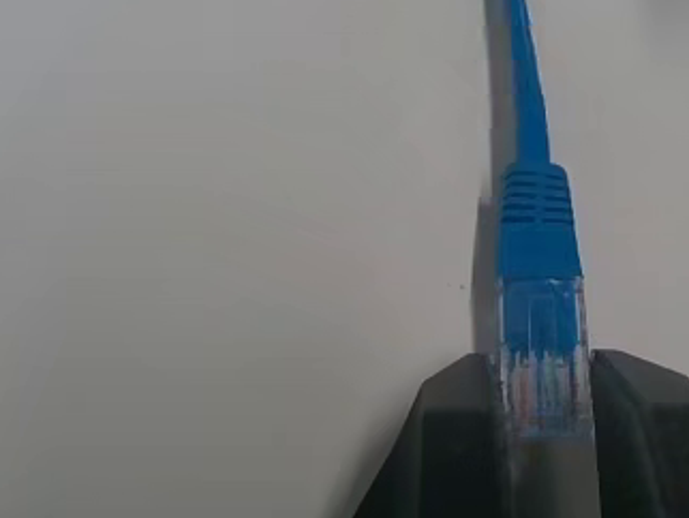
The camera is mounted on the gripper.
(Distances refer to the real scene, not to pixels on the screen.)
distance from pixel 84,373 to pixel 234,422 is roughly 19 mm
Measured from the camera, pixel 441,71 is 146 mm away.
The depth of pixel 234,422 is 103 mm.
